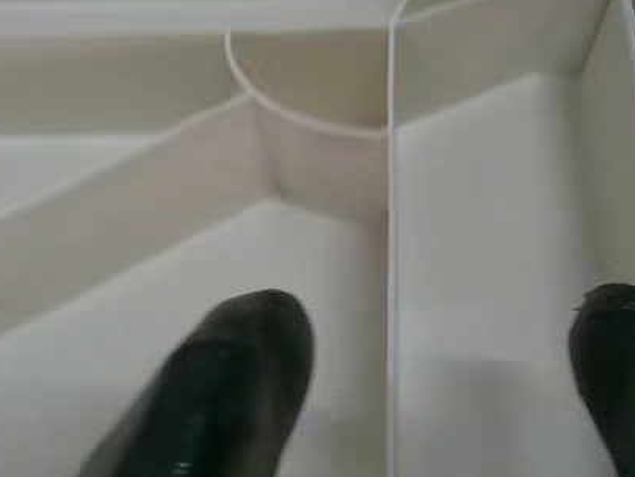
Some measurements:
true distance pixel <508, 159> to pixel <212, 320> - 4 inches
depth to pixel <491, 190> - 7 inches
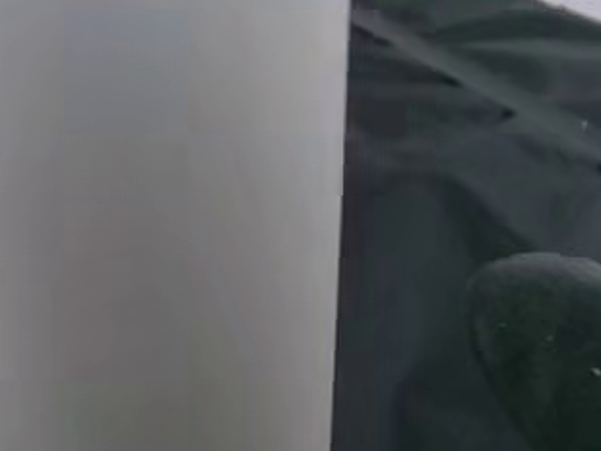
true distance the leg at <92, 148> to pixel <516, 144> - 12 inches
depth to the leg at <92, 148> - 2 inches
